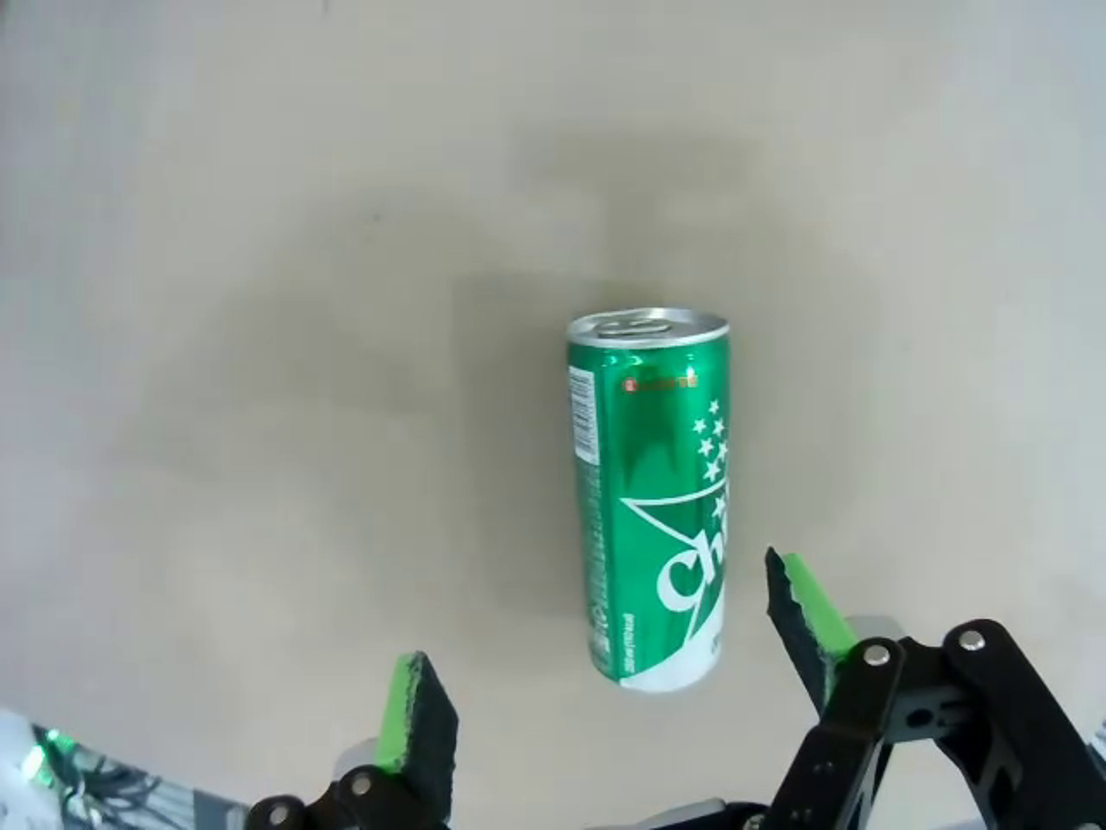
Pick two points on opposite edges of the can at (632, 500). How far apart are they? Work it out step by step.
True span ~ 4.8 cm
Edge pixels: (579, 503), (727, 497)
Apparent span = sqrt((727 - 579)**2 + (503 - 497)**2) = 148 px
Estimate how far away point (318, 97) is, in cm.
18.6
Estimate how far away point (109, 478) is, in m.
0.241
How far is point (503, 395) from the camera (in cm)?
22.7
